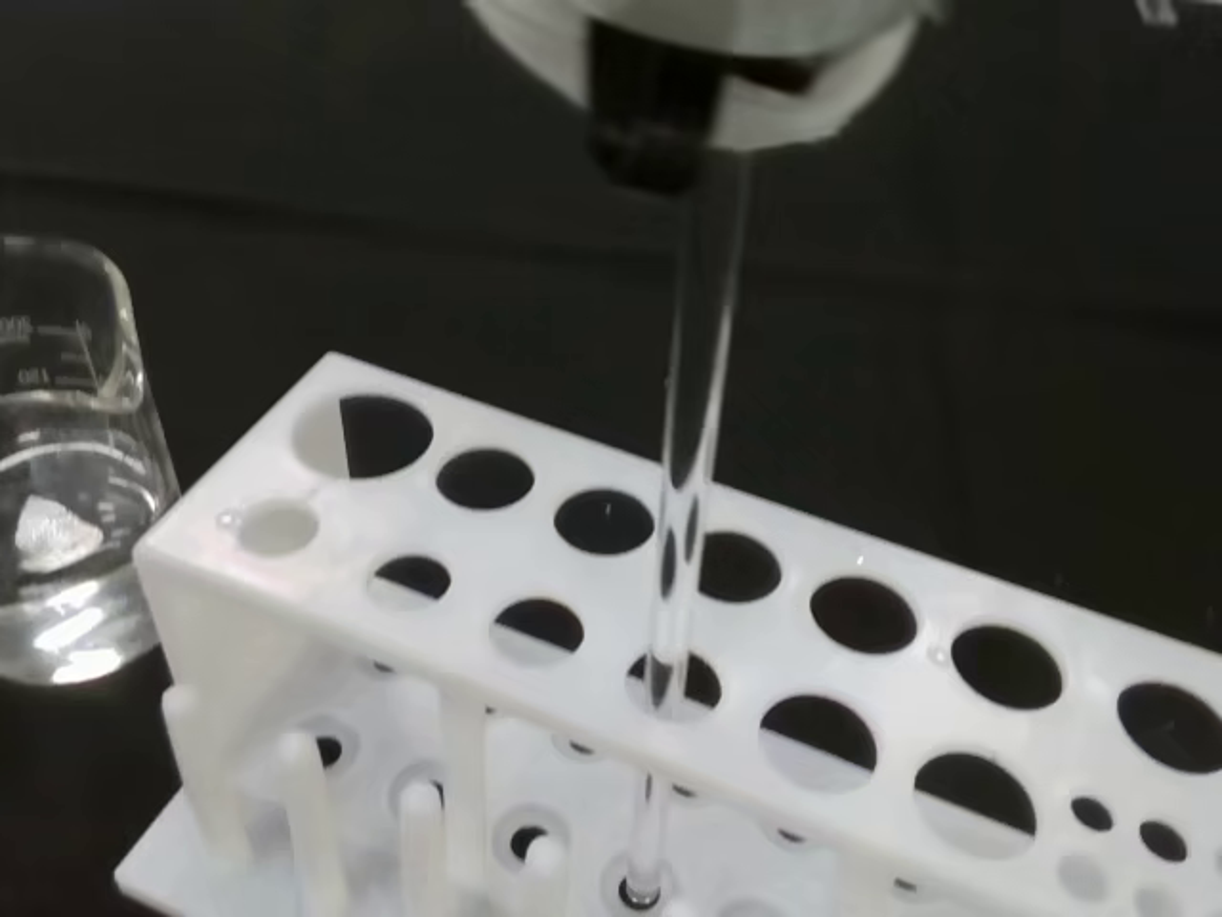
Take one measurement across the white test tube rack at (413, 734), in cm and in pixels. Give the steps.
True size ≈ 20.5 cm
Edges: (161, 636), (1156, 636)
Size in pixels = 1156 - 161 = 995 px
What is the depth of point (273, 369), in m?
0.406
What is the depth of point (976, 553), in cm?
36.7
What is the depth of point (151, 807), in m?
0.289
